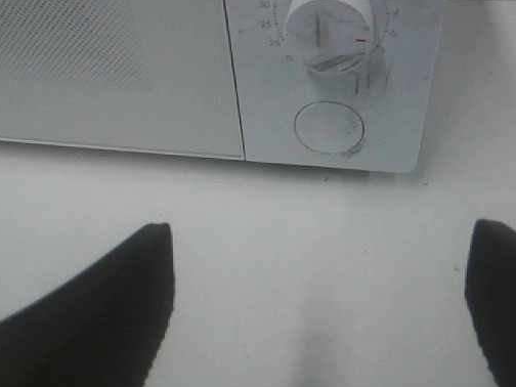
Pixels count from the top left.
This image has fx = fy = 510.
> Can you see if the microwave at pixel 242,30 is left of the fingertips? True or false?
true
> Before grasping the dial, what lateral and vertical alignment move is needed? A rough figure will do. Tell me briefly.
Just 1 centimetre to the right and 4 centimetres up.
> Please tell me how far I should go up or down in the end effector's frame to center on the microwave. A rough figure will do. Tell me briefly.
3 centimetres up relative to the gripper axis.
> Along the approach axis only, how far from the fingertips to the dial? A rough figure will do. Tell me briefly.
Looks like 10 centimetres.
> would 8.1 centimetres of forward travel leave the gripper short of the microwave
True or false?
true
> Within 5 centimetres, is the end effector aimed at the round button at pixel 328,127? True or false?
true
